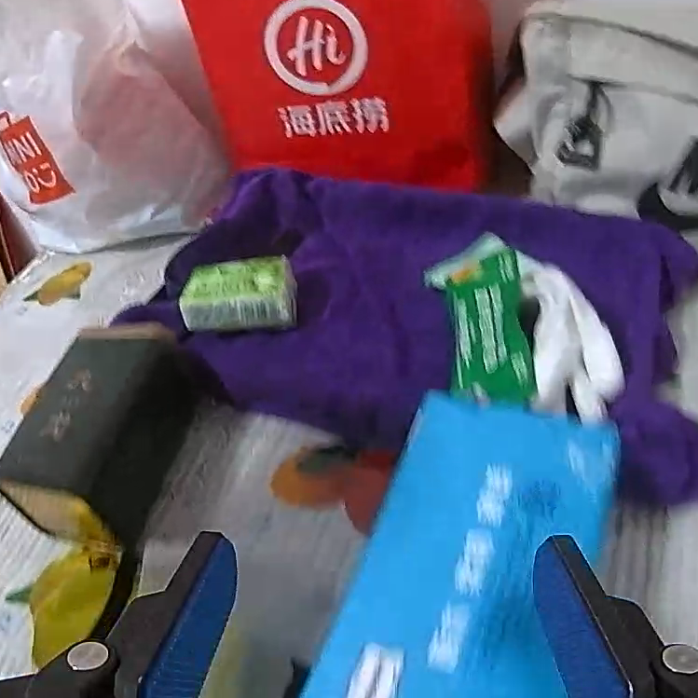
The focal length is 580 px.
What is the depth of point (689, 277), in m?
0.332
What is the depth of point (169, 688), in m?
0.077
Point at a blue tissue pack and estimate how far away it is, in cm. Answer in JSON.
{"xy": [432, 677], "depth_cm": 16.8}
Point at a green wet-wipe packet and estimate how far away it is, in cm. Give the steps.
Pixel: (246, 294)
Opposite edges: (180, 297), (295, 291)
Apparent size = sqrt((295 - 180)^2 + (297 - 291)^2) = 115 px
Actual size: about 7.8 cm
Depth = focal length * actual size / apparent size = 580 * 7.8 / 115 = 39.3 cm
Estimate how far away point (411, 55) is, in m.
0.371
